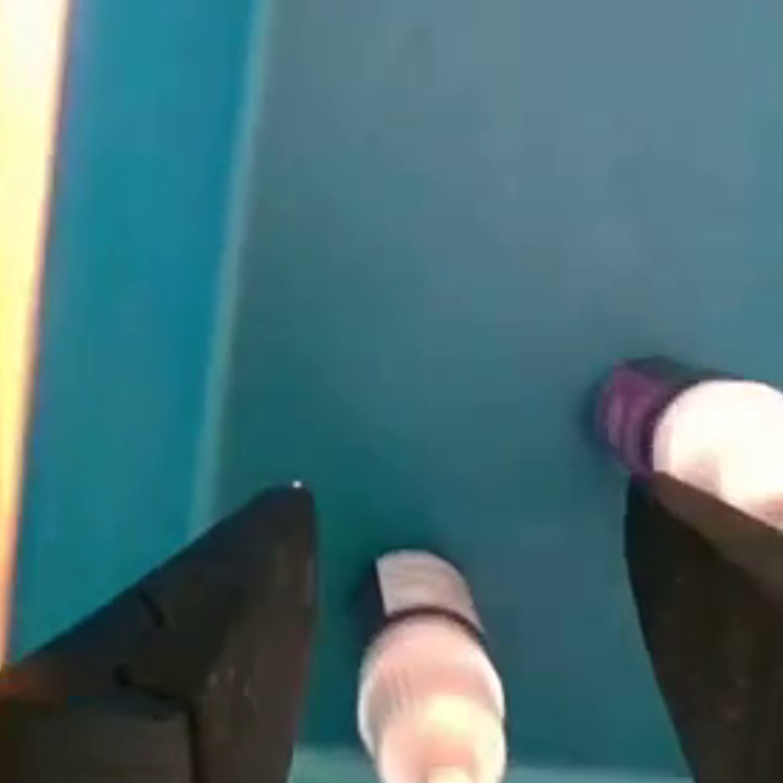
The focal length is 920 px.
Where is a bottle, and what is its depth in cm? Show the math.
Location: (429, 685)
Opposite edges: (359, 694), (502, 694)
Size in pixels = 502 − 359 = 143 px
True size ≈ 1.7 cm
Depth = focal length × true size ÷ size in pixels = 920 × 1.7 ÷ 143 = 10.9 cm
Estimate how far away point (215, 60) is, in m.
0.13
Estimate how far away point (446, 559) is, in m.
0.14
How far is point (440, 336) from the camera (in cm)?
13.5
